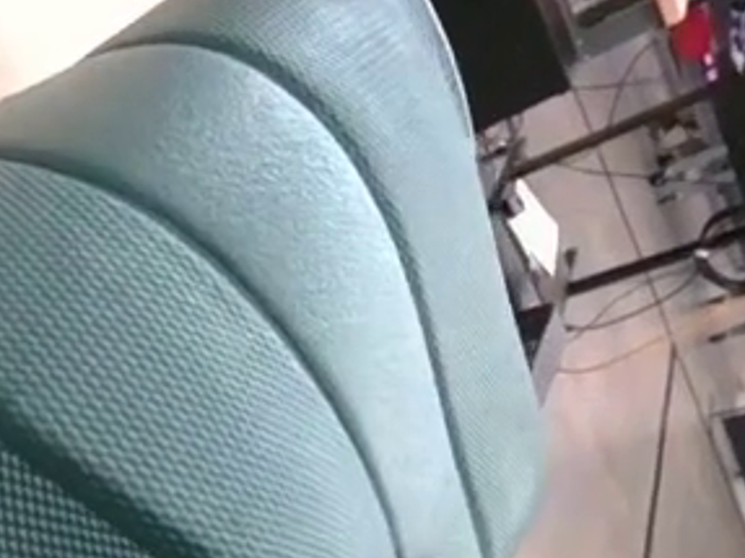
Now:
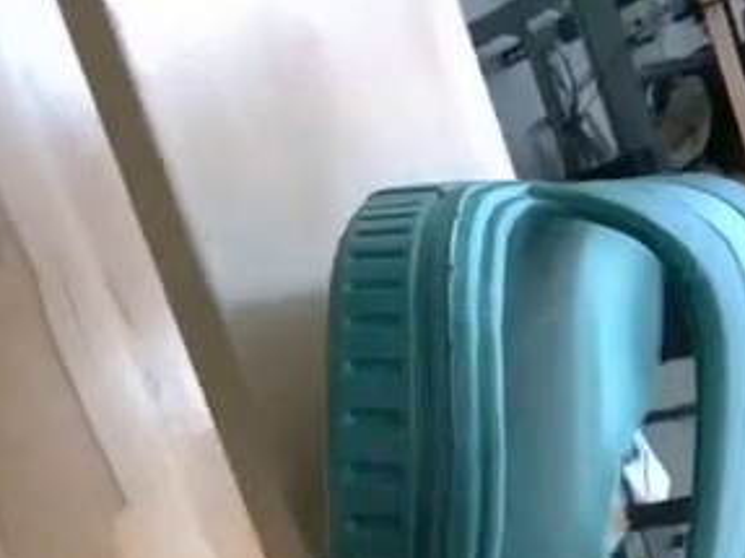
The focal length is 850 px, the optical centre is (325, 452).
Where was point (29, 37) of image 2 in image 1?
out of view
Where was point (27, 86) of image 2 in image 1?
out of view
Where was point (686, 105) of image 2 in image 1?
out of view
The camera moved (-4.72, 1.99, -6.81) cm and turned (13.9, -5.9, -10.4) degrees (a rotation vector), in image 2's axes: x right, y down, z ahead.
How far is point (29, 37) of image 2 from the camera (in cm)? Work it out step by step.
Match in image 1: out of view, so can't triangulate
Estimated depth ≈ 34.6 cm
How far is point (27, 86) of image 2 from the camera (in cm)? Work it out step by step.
Match in image 1: out of view, so can't triangulate
Estimated depth ≈ 33.7 cm
